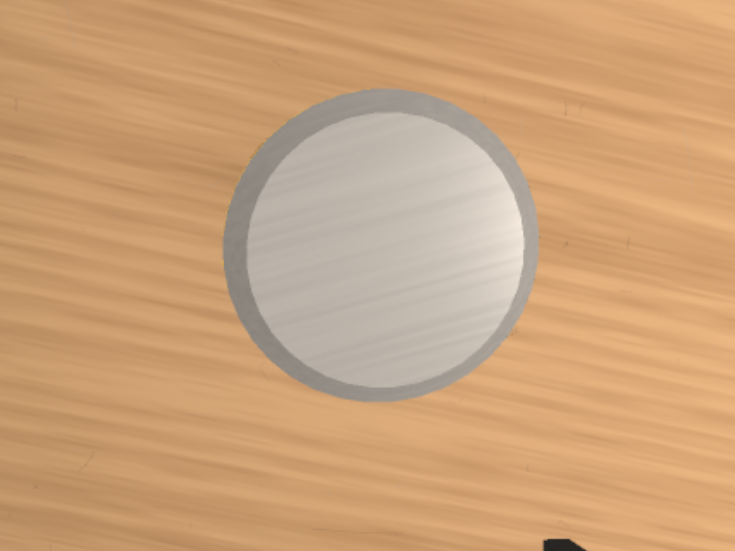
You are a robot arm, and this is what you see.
which nearer the point at (668, 143) or the can seen at (381, 245): The can seen at (381, 245)
depth of the point at (295, 415): 26.1 cm
deeper of the point at (171, 154) and the point at (699, 388): The point at (699, 388)
the point at (649, 38) z-depth: 25.7 cm
measured depth of the point at (598, 548): 28.8 cm
spatial distance the point at (575, 181) to the point at (171, 154): 14.0 cm
the point at (575, 181) depth value: 26.2 cm
